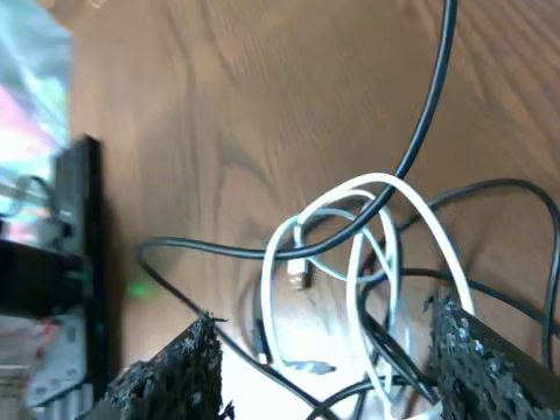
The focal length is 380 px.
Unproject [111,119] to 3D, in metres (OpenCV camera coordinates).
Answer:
(-0.218, -0.118, 0.510)

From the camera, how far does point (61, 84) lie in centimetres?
82.1

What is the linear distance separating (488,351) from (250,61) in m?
0.41

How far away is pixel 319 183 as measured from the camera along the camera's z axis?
0.32m

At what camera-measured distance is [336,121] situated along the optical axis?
332mm

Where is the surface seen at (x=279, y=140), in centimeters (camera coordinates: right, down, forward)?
(0.0, -6.5, 35.5)

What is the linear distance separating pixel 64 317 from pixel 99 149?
8.77 inches

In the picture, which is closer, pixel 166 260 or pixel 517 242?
pixel 517 242

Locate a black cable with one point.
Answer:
[428, 111]

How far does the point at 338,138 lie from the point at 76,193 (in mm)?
302

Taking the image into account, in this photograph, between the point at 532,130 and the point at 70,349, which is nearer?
the point at 532,130

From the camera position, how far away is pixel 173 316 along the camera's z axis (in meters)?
0.34

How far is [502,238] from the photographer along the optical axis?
0.23 meters

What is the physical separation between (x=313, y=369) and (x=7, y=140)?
0.94 m

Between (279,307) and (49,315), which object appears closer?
(279,307)

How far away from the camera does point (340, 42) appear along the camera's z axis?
36.6 centimetres

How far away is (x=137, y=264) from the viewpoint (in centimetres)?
38.5

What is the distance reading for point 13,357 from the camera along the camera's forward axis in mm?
352
